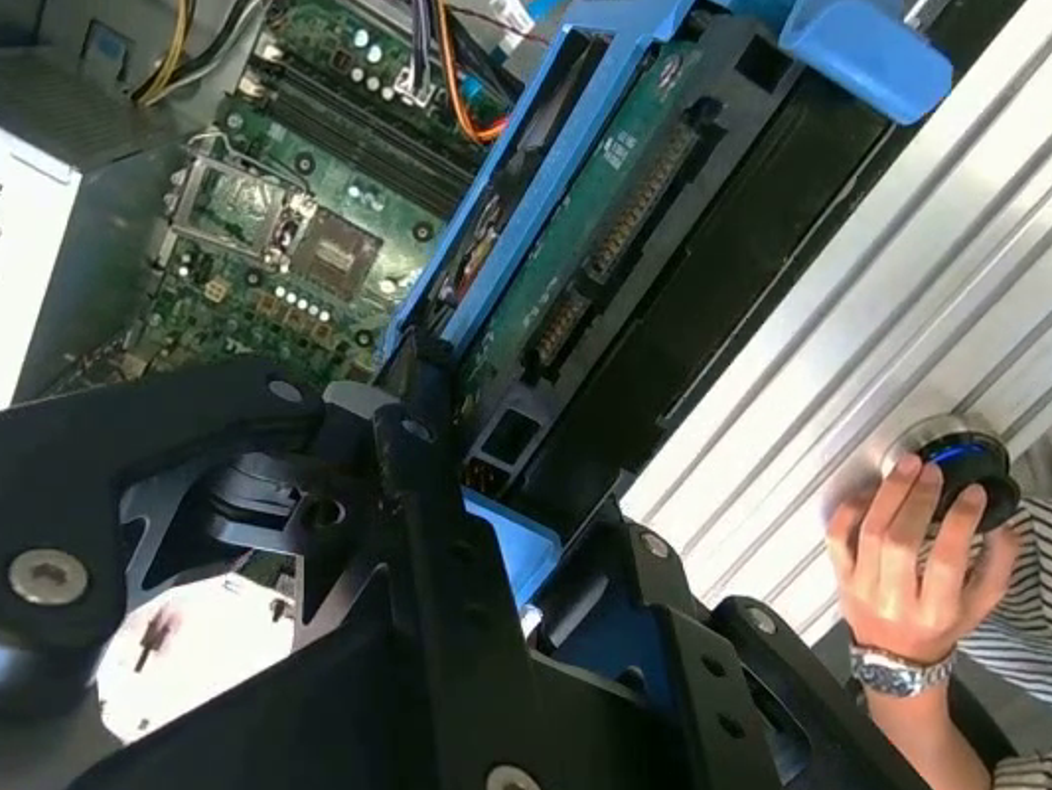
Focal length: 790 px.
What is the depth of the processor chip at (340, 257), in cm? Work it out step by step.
Actual size ≈ 4.2 cm
Opposite edges: (304, 237), (368, 273)
Apparent size = √((368 - 304)² + (273 - 237)²) = 73 px
Distance from the camera = focal length × actual size / apparent size = 790 × 4.2 / 73 = 45.5 cm
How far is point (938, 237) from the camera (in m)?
0.449
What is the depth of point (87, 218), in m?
0.333
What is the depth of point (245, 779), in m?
0.065
